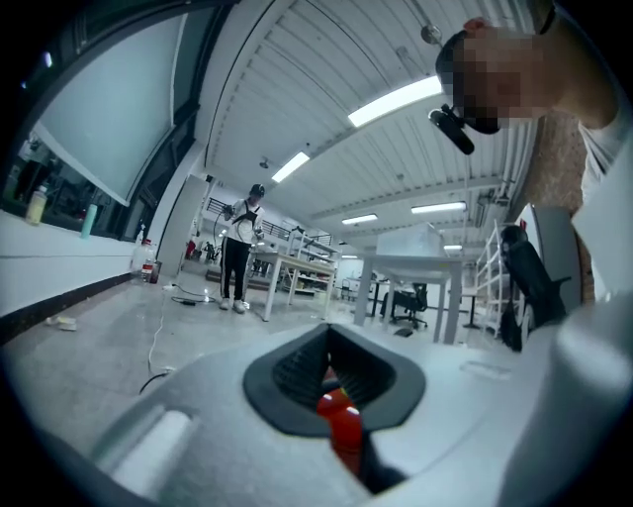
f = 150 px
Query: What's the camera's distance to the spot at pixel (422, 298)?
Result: The camera is 7.5 ft from the spot at pixel (422, 298).
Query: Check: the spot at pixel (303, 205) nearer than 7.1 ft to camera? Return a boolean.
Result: False
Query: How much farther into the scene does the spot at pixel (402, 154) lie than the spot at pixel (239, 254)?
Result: The spot at pixel (402, 154) sits 1.7 ft further back.
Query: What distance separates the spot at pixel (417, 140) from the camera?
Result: 5.7 ft, roughly.
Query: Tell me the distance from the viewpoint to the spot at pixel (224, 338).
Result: About 2.8 ft.
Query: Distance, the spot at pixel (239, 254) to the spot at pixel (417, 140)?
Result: ~9.7 ft
